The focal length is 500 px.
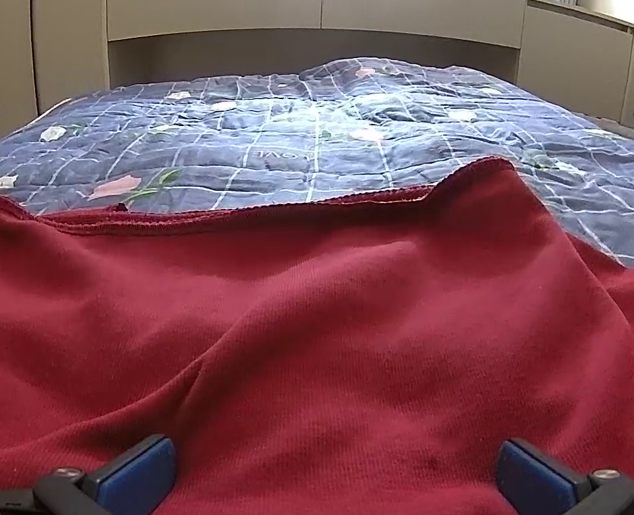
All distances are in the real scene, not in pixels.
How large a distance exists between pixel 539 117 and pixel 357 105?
0.286 metres

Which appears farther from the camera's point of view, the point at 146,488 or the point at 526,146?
the point at 526,146

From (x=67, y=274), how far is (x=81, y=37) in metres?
1.568

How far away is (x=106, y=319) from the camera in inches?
7.56

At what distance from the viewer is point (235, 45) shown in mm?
1667

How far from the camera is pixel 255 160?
0.471 m

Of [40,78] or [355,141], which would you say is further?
[40,78]

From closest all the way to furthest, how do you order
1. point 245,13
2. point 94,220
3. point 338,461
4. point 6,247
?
point 338,461 → point 6,247 → point 94,220 → point 245,13

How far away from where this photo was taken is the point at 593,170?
478 mm

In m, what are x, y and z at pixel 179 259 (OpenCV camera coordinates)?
(-0.073, 0.000, 0.262)

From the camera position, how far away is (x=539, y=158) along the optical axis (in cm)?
48.9

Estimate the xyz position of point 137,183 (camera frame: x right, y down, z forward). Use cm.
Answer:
(-15.5, -6.7, 41.3)

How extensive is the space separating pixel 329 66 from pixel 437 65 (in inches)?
29.25

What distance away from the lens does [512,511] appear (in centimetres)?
11.2

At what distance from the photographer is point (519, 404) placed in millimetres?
158

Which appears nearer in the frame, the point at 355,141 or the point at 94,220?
the point at 94,220

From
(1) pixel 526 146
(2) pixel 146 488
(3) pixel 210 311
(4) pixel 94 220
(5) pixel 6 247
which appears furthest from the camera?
(1) pixel 526 146

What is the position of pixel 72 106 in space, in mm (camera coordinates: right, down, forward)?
(-472, -307, 865)

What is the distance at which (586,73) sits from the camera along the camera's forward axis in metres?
1.537

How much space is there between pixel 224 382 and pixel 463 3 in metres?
1.639

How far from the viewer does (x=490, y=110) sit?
28.76 inches

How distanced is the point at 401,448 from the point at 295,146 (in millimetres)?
426

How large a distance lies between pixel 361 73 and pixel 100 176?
68.1 cm
